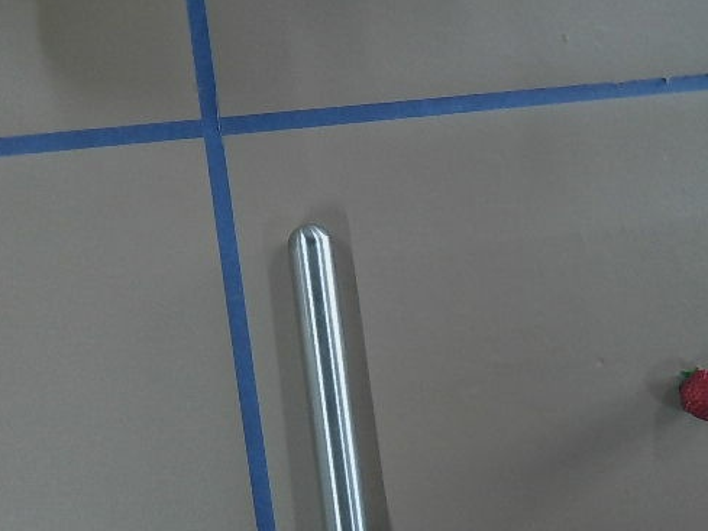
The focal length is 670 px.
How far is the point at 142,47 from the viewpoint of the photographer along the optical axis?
1.203 feet

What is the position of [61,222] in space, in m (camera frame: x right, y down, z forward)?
(-0.153, -0.023, 0.361)

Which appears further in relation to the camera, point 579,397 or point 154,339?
point 579,397

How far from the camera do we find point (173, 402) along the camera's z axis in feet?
1.199

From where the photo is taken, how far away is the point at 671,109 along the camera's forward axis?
39.8cm

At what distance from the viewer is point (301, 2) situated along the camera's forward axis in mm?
376

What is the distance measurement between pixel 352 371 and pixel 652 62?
0.833ft

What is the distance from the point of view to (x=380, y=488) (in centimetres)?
37.6

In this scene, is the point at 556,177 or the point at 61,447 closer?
the point at 61,447

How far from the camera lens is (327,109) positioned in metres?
0.377

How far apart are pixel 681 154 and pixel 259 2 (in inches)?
10.21

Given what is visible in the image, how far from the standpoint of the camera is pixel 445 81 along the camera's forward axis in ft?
1.260

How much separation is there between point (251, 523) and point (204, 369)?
89 millimetres

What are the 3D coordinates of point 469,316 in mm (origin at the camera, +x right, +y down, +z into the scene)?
(67, 29, 384)

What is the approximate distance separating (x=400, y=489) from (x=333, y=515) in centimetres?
4.3

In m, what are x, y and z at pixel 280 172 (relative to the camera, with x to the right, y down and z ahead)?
(-0.040, -0.051, 0.374)

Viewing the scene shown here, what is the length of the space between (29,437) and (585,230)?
1.074ft

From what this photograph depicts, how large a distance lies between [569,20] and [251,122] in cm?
19.3

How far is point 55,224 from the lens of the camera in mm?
361

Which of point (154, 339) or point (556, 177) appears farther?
point (556, 177)

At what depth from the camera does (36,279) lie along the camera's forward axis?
14.14 inches
